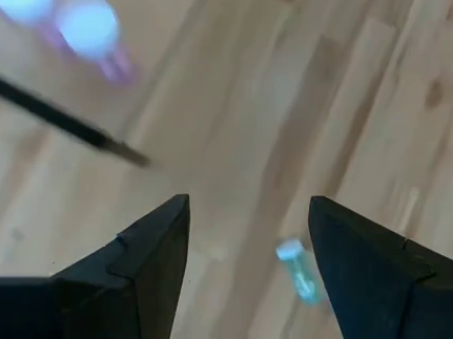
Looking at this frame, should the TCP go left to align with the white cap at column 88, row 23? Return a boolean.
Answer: true
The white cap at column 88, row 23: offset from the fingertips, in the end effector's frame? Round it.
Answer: left 7 cm, up 6 cm, forward 7 cm
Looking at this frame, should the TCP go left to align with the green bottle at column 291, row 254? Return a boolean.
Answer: false
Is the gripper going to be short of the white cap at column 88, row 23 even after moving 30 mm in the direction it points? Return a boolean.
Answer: true
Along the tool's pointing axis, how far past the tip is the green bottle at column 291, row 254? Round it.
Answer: 22 cm
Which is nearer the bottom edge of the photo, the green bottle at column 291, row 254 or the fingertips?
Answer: the green bottle at column 291, row 254
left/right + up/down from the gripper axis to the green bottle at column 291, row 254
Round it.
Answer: right 6 cm, down 18 cm
